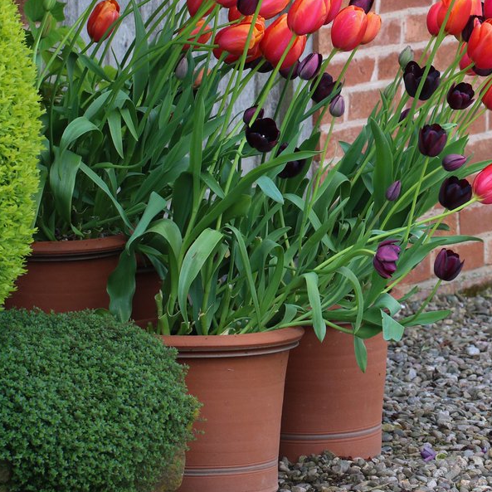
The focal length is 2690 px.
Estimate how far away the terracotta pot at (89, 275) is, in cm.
560.5
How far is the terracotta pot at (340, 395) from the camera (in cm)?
595.1
